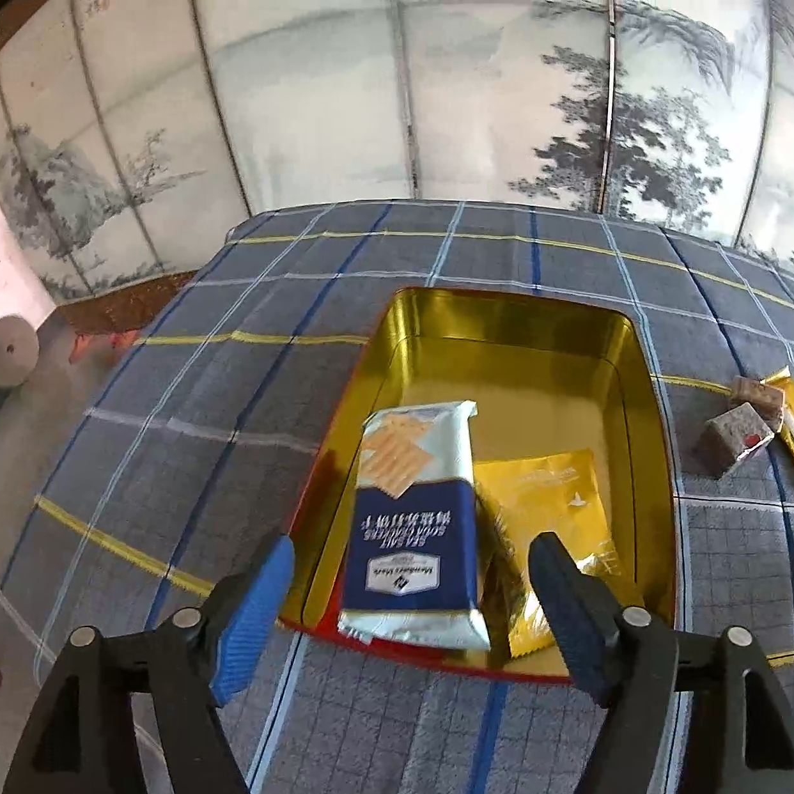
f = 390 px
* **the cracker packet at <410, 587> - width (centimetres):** 5.3
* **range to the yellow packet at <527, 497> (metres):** 0.174
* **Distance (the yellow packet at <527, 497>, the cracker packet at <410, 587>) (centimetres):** 6.9
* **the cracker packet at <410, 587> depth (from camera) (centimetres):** 14.3
